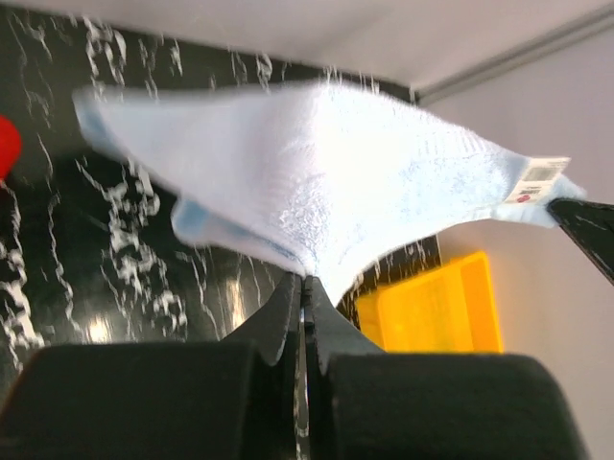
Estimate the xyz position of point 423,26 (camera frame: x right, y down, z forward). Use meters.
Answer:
(0.169, -0.305, 0.545)

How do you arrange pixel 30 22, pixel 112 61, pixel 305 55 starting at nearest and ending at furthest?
pixel 30 22
pixel 112 61
pixel 305 55

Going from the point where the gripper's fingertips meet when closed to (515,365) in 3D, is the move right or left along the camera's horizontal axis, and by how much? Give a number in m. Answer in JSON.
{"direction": "right", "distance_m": 0.021}

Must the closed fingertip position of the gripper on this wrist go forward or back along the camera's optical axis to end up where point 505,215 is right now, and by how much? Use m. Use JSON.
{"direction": "forward", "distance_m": 0.141}

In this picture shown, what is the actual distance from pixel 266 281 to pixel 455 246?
0.50 metres

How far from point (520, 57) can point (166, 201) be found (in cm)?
67.2

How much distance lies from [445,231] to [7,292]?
76.1 centimetres

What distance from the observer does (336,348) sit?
75 millimetres

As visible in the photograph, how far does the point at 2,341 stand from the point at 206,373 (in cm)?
40.3

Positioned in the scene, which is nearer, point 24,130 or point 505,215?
point 505,215

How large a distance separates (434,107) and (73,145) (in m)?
0.72

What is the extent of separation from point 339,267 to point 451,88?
0.74 meters

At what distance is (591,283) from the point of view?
2.185ft

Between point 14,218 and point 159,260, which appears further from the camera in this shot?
point 159,260

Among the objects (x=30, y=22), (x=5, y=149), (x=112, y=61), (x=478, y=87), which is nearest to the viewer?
(x=5, y=149)

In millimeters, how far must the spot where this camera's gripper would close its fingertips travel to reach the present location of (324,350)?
76

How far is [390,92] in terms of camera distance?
741mm

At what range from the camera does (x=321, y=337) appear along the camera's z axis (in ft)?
0.27

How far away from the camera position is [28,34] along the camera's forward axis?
0.36m

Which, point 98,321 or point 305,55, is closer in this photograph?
point 98,321

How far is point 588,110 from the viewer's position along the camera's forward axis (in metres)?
0.63

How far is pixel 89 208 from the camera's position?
382mm

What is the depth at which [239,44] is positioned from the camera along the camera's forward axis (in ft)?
1.66

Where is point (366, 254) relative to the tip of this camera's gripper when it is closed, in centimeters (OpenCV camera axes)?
(3.3, -0.8, 5.5)

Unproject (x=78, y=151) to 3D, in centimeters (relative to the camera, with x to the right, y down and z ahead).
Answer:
(-23.7, -8.4, 38.0)

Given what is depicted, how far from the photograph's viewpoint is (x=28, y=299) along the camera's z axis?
1.123ft

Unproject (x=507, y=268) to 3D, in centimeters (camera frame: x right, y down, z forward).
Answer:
(41.3, 7.3, 77.2)
